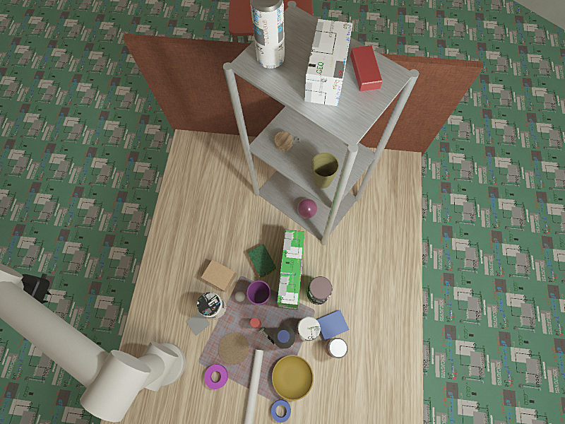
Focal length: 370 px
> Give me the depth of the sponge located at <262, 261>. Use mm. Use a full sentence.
The depth of the sponge located at <262, 261> is 1177 mm.
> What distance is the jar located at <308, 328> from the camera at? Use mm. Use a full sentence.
Along the camera's viewing axis, the jar located at <308, 328> is 1000 mm out.
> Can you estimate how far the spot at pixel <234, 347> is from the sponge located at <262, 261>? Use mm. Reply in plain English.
Straight-line distance, the sponge located at <262, 261> to the spot at pixel <234, 347>: 274 mm.
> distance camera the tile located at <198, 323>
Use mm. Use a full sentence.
The tile located at <198, 323> appears at a camera distance of 1143 mm.
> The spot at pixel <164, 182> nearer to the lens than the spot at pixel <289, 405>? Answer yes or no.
no
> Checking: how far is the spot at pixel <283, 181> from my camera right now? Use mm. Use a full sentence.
Looking through the camera, the spot at pixel <283, 181> is about 1298 mm away.
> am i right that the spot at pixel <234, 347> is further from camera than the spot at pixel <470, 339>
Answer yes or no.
no
